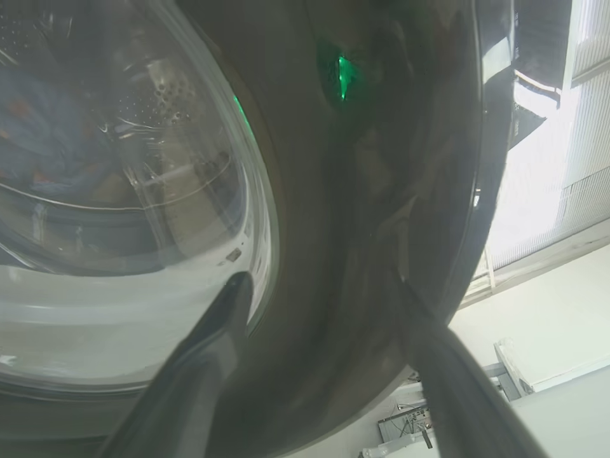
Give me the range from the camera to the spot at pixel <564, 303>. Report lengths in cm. 217.6
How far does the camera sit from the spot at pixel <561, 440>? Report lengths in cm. 99.2
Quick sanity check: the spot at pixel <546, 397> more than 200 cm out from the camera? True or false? false
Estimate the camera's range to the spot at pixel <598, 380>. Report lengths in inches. 40.1
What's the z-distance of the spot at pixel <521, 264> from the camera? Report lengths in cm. 251.8
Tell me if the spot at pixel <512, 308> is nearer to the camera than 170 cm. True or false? false
